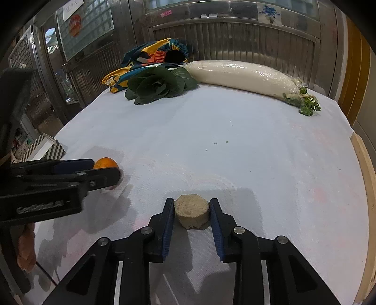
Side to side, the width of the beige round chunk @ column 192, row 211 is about 0.026 m.
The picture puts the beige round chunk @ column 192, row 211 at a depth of 0.108 m.
